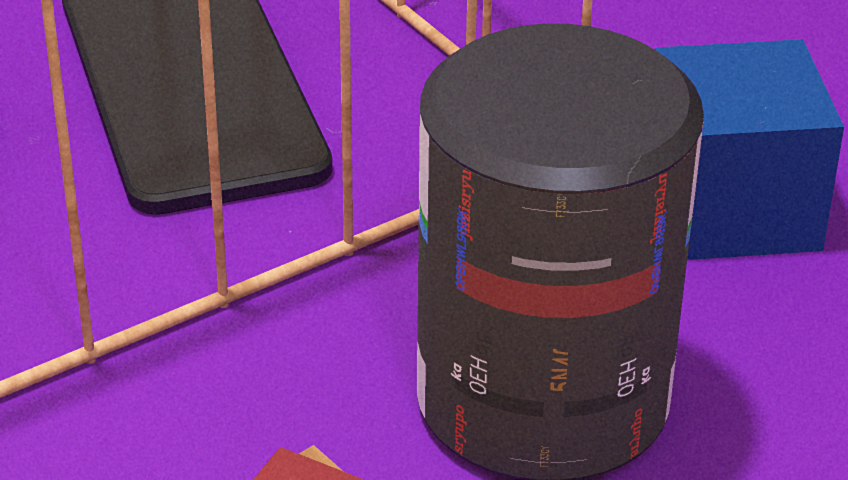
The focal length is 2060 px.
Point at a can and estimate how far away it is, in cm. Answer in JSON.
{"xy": [553, 247], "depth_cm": 52.2}
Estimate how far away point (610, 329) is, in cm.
54.2
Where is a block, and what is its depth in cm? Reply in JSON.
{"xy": [761, 148], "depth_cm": 63.2}
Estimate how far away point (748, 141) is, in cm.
63.0
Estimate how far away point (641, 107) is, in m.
0.53
